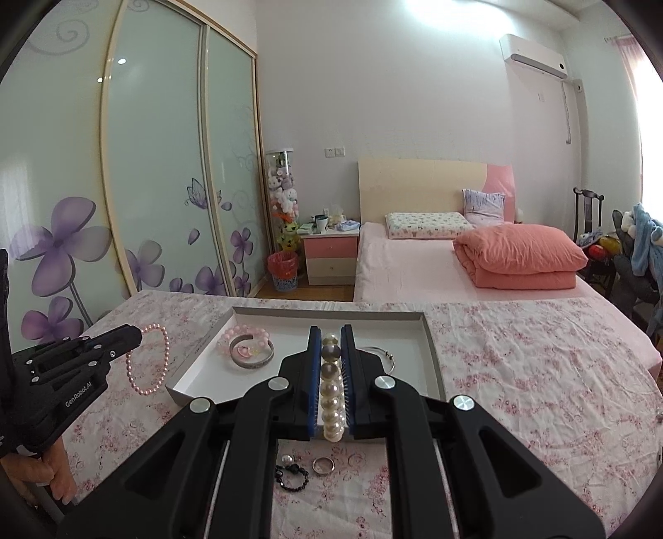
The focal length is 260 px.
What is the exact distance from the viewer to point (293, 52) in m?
1.744

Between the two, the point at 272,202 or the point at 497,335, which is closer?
the point at 497,335

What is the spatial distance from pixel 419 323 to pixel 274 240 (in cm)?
222.2

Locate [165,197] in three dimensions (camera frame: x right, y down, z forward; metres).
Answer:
(-0.865, -0.376, 1.098)

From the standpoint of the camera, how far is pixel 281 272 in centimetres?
206.3

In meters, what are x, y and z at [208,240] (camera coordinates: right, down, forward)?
(-0.788, -0.185, 1.506)

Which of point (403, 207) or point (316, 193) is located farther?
point (316, 193)

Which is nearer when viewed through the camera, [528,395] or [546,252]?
[528,395]

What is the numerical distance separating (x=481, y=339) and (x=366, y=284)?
88.7 centimetres

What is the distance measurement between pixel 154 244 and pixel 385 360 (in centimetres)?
120.4

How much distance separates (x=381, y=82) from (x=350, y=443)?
2.430m

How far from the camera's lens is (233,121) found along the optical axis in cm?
163.7

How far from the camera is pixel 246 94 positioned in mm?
1774

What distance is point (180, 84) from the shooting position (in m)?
1.009

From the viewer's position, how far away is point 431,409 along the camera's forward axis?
0.214 ft

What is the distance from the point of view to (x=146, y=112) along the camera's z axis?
2.713ft

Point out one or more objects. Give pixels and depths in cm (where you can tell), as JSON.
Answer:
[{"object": "small ring", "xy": [323, 464]}, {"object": "white pearl bracelet", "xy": [332, 394]}, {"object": "pale pink bead bracelet", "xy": [262, 338]}, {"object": "metal bangle", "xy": [253, 357]}, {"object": "single pearl stud", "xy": [287, 458], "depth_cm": 19.3}]

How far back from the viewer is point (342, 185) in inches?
86.26
